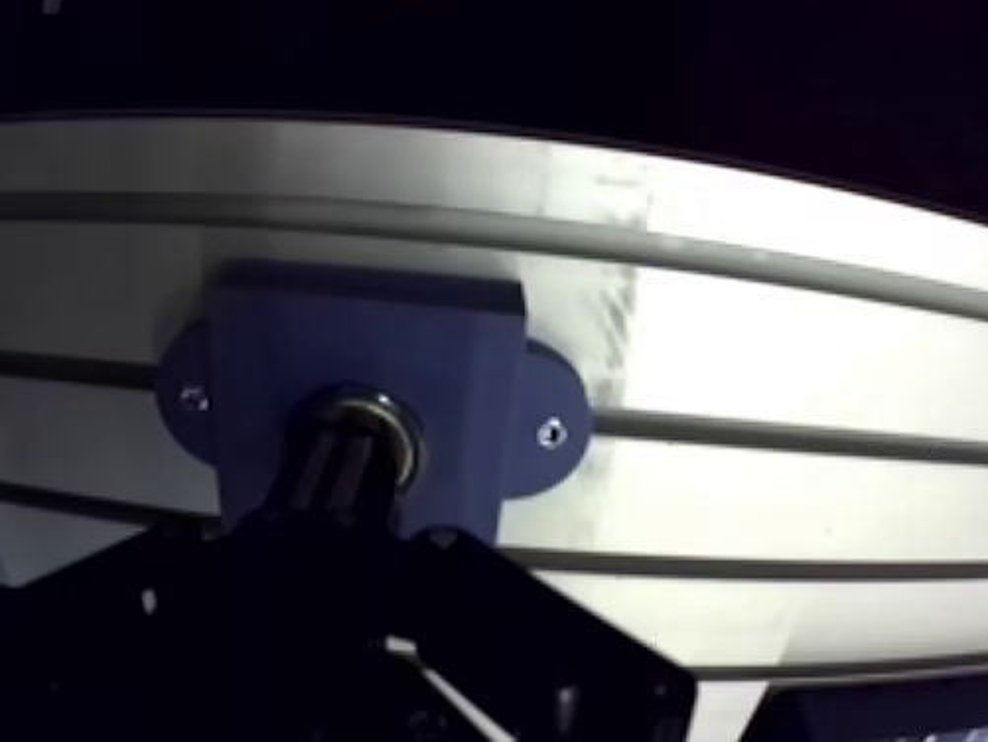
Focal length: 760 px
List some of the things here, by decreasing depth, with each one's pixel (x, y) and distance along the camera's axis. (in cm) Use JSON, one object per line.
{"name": "metal screw", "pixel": [551, 435], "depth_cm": 20.2}
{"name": "metal screw", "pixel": [192, 399], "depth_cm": 19.8}
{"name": "blue mounting block", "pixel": [499, 413], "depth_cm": 18.0}

